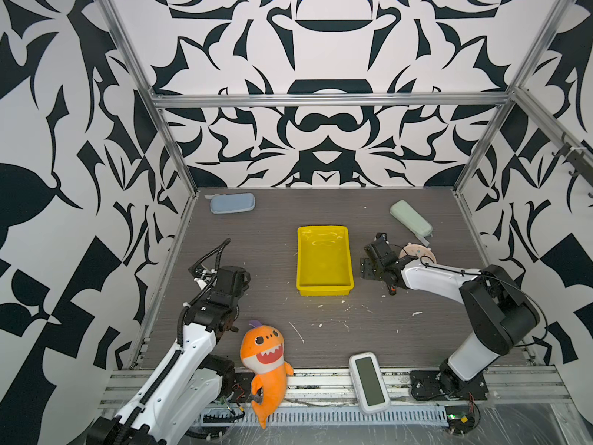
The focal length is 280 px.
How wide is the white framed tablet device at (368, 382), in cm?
8.3
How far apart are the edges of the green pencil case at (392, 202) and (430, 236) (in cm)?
19.6
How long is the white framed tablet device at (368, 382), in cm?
14.2
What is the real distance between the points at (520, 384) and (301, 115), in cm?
106.1
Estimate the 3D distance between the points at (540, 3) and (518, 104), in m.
0.256
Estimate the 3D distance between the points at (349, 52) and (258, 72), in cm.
29.0
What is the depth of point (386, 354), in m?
0.812
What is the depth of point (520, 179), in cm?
91.7
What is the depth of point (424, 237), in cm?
104.3
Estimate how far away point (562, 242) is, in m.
0.761
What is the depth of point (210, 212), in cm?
113.8
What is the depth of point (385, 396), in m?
0.699
